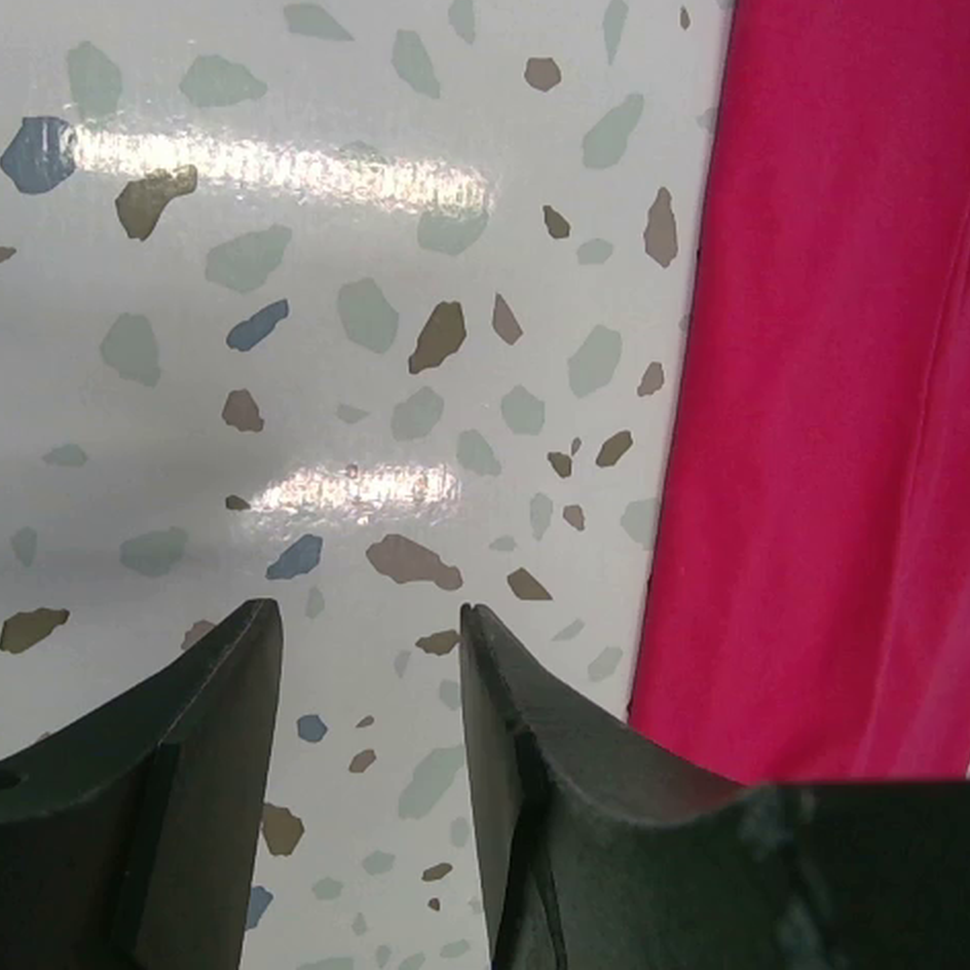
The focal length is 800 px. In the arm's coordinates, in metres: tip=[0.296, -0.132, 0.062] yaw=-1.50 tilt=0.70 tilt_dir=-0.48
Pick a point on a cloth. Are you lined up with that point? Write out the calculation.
Cloth: pixel (862, 486)
Where the gripper would land if lowered straight down: (284, 528)
Error right in the image ≈ 0.206 m
Error up in the image ≈ -0.010 m, ignoring height (the point only appears above the landing spot because of the viewpoint)
Image right, in the arm's axes = (cos(yaw), sin(yaw)) = (cos(-1.50), sin(-1.50)) = (0.071, -0.997)
Image up, in the arm's axes = (-sin(yaw), cos(yaw)) = (0.997, 0.071)
Move = error right × image right + error up × image up = 0.206 × (0.071, -0.997) + (-0.010) × (0.997, 0.071) = (0.005, -0.206) m
New position = tip + move = (0.296, -0.132) + (0.005, -0.206) = (0.301, -0.338) m
Distance to move = √(0.005² + (-0.206)²) = 0.206 m
Lined up (within 0.02 m)? 0.206 ≥ 0.02, so no
